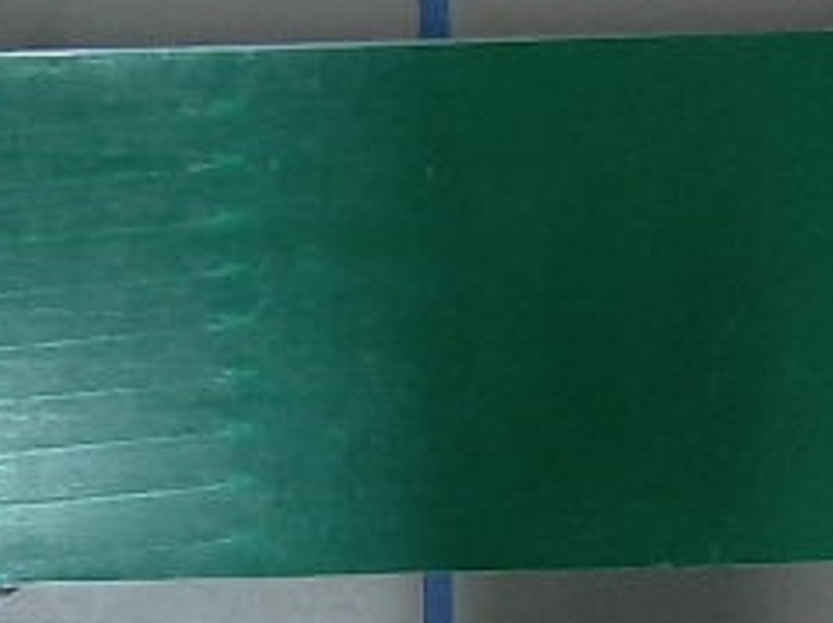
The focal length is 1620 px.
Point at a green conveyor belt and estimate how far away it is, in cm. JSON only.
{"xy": [558, 302], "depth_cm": 45.7}
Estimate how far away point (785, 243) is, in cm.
45.4
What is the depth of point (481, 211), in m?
0.454
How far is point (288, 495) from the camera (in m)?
0.463
